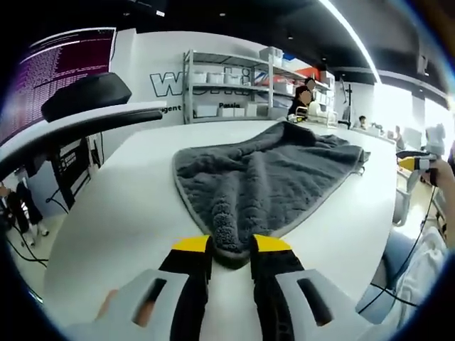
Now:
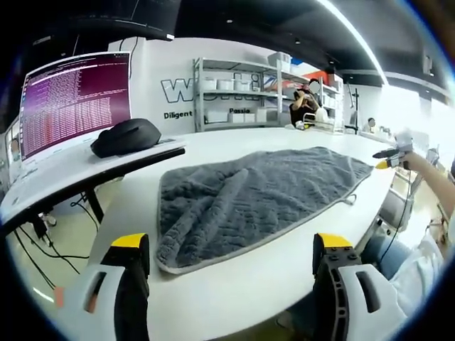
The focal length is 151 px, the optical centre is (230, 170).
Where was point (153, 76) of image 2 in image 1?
[142, 69]
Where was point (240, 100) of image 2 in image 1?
[230, 95]
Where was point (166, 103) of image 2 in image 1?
[155, 97]
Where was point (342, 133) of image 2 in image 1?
[335, 127]
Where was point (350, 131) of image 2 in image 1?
[342, 126]
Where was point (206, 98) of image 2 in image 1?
[195, 92]
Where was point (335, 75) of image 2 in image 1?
[327, 72]
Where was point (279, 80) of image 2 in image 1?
[270, 75]
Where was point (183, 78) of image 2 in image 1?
[172, 72]
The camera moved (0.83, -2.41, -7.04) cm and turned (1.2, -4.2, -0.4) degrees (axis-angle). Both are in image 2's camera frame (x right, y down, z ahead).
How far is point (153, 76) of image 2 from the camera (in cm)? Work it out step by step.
Match in image 1: (142, 69)
Lens distortion: too large to triangulate
Estimated depth ≈ 208.3 cm
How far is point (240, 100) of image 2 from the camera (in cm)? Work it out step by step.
Match in image 1: (230, 95)
Lens distortion: too large to triangulate
Estimated depth ≈ 295.7 cm
